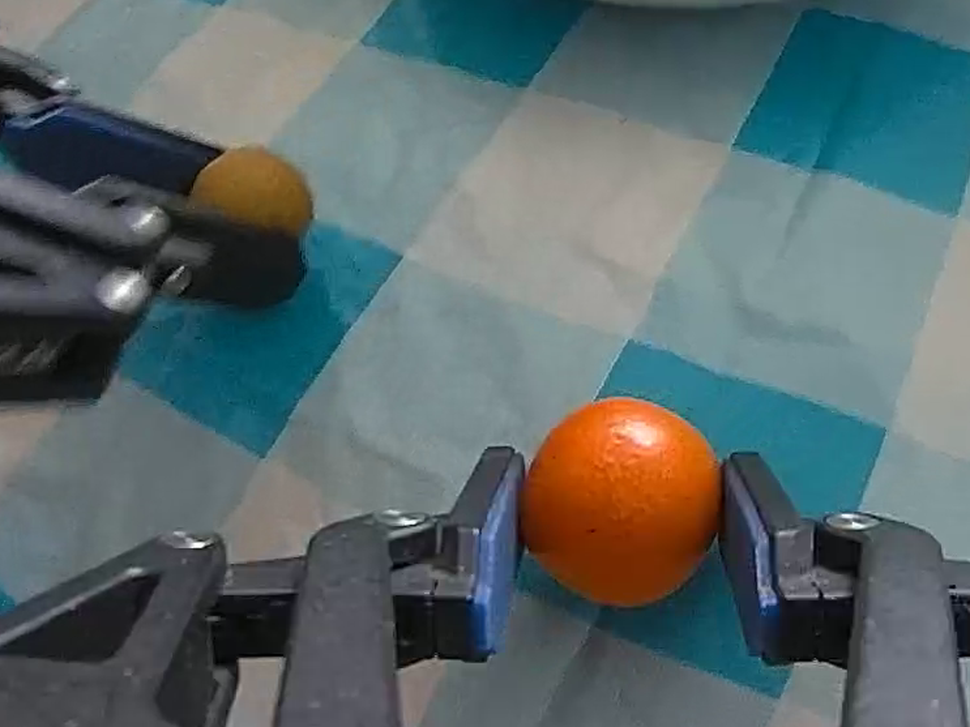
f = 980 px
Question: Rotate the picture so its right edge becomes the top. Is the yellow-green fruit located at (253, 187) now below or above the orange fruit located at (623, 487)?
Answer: below

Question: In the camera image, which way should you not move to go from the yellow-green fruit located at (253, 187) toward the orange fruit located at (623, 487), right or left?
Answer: left

